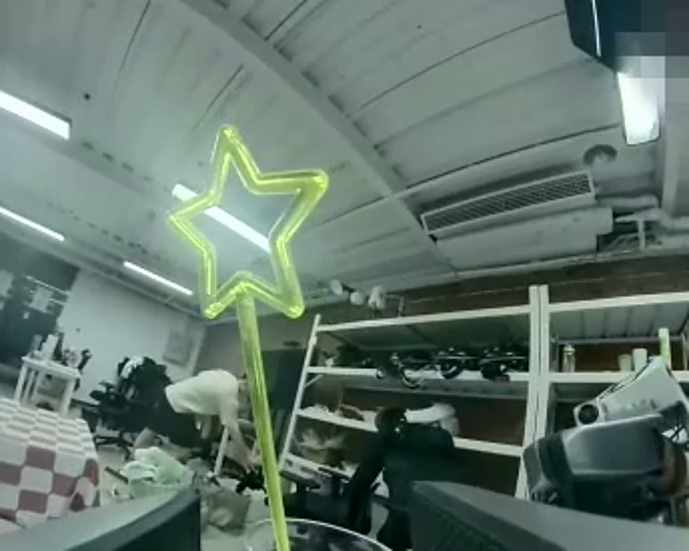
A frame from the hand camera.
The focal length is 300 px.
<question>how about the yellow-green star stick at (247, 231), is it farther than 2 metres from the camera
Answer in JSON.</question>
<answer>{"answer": true}</answer>
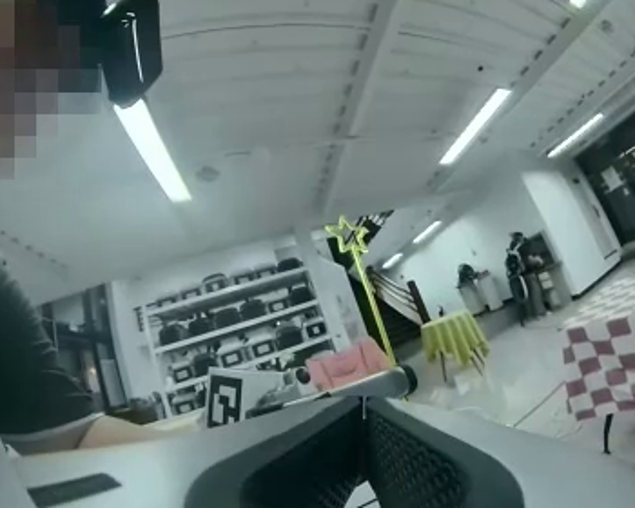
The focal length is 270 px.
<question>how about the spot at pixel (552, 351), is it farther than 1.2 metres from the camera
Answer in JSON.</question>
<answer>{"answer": true}</answer>
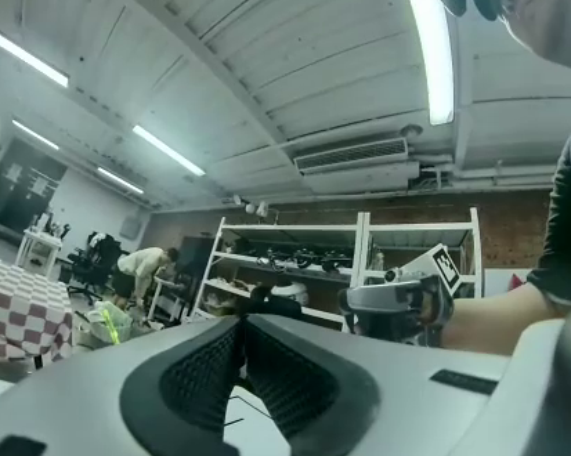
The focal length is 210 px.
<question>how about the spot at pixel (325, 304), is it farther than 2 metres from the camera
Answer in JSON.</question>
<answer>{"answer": true}</answer>
